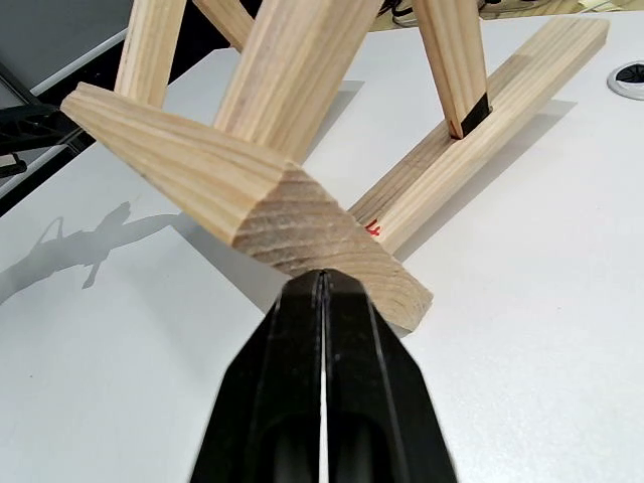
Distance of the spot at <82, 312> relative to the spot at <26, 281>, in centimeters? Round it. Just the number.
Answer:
15
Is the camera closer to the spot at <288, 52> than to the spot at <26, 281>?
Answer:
Yes.
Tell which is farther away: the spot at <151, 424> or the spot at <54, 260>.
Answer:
spot at <54, 260>
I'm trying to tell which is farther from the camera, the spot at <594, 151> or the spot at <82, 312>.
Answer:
spot at <82, 312>
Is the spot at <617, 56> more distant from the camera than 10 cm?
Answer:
Yes.
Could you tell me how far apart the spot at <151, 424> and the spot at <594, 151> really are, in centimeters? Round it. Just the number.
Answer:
36
